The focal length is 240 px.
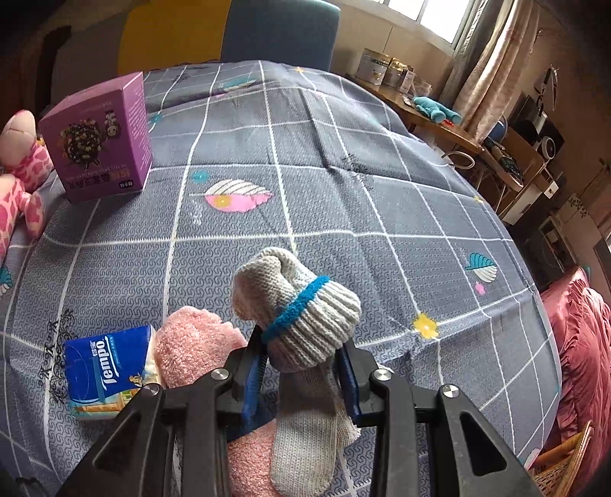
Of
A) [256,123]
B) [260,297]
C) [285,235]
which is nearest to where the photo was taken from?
[260,297]

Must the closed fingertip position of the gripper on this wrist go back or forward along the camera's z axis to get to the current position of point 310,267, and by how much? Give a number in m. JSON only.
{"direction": "forward", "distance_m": 0.062}

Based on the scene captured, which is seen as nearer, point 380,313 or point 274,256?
point 274,256

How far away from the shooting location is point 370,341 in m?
0.163

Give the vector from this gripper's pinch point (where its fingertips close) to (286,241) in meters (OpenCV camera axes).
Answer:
(-0.013, -0.058, 0.071)

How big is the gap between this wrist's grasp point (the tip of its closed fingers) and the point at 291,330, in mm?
44

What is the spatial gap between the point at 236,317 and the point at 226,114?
332 mm

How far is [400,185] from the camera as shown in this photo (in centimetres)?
29.3

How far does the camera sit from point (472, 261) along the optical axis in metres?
0.252

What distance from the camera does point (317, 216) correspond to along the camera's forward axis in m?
0.222

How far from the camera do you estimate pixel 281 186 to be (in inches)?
9.30

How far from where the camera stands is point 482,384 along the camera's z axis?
156 mm

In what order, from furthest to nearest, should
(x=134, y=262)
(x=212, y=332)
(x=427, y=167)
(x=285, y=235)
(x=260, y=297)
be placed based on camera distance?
(x=427, y=167) > (x=285, y=235) > (x=134, y=262) > (x=212, y=332) > (x=260, y=297)

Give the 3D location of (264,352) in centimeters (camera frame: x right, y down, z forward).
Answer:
(-1.6, 3.7, 9.7)

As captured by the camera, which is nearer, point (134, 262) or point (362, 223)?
point (134, 262)

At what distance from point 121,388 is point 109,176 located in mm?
195

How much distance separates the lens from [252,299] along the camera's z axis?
3.65 inches

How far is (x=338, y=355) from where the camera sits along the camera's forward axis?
3.68 inches

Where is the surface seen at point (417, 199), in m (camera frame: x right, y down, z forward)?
(0.163, -0.094, 0.288)

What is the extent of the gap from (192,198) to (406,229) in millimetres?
231

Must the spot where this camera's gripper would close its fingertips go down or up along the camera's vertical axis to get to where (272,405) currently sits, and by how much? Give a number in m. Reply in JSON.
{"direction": "down", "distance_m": 0.049}

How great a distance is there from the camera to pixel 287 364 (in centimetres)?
8.8

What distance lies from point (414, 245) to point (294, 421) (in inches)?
8.59

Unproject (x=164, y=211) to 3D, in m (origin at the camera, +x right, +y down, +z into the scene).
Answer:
(-0.127, -0.051, 0.188)

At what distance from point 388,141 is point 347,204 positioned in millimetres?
192

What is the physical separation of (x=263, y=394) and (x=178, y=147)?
0.294 m

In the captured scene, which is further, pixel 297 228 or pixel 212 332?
pixel 297 228
